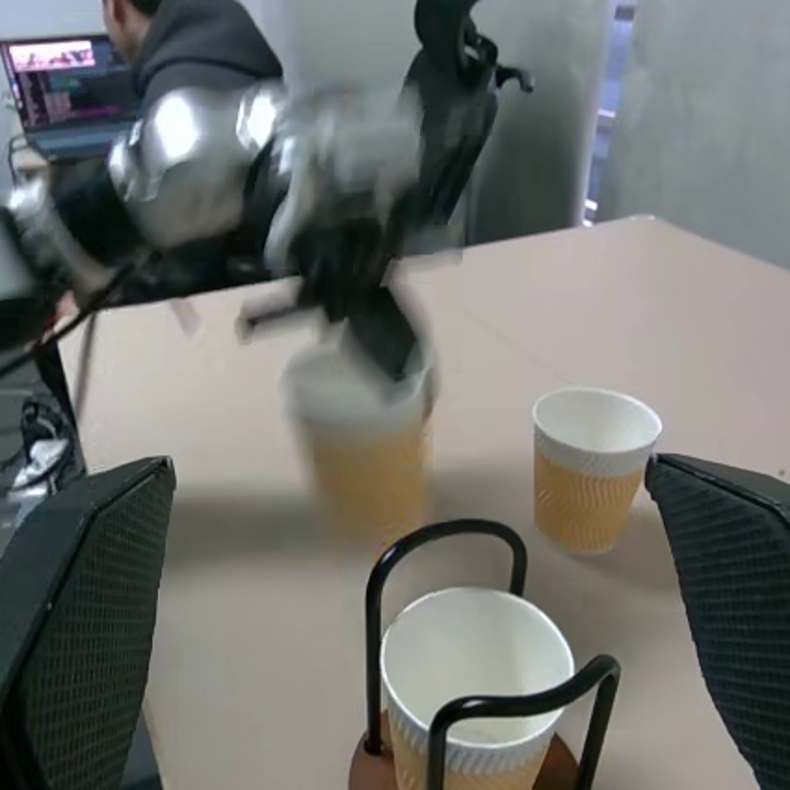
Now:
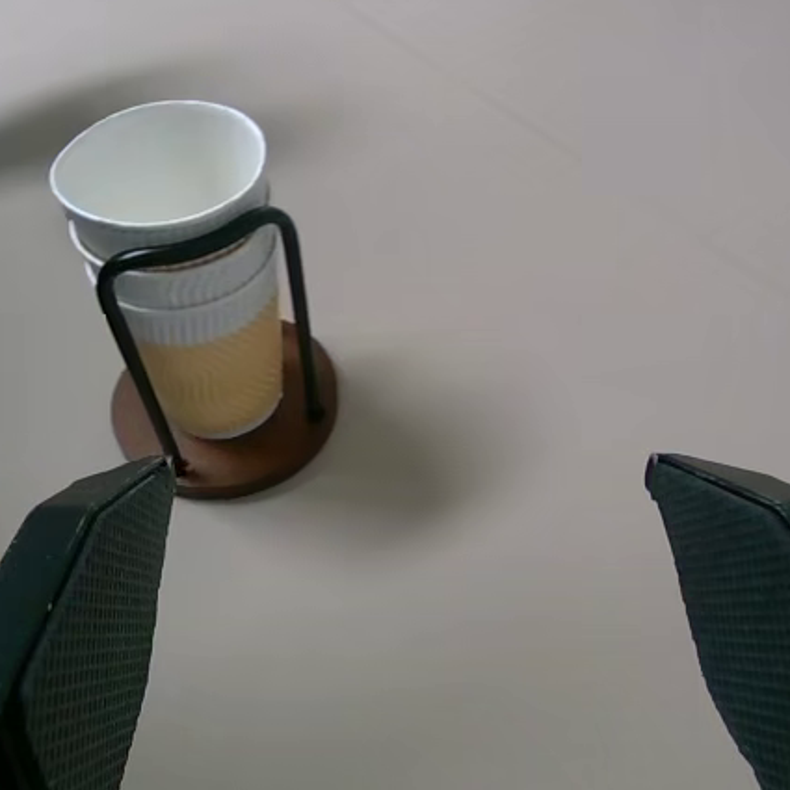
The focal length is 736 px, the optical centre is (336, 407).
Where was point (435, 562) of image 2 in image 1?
out of view
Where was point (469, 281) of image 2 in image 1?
hidden
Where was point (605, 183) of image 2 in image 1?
out of view
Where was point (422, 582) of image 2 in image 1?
out of view
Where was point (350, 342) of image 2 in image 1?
hidden
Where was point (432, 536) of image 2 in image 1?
out of view
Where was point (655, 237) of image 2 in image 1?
out of view
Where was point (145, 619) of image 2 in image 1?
on the gripper
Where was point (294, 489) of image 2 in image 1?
out of view
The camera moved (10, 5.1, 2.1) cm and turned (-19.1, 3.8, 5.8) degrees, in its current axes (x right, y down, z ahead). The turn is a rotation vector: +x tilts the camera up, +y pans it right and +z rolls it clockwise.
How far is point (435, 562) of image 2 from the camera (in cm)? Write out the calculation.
Match in image 1: out of view, so can't triangulate
Estimated depth ≈ 28.2 cm
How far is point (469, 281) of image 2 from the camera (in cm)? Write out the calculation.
Match in image 1: hidden, so can't triangulate
Estimated depth ≈ 38.0 cm
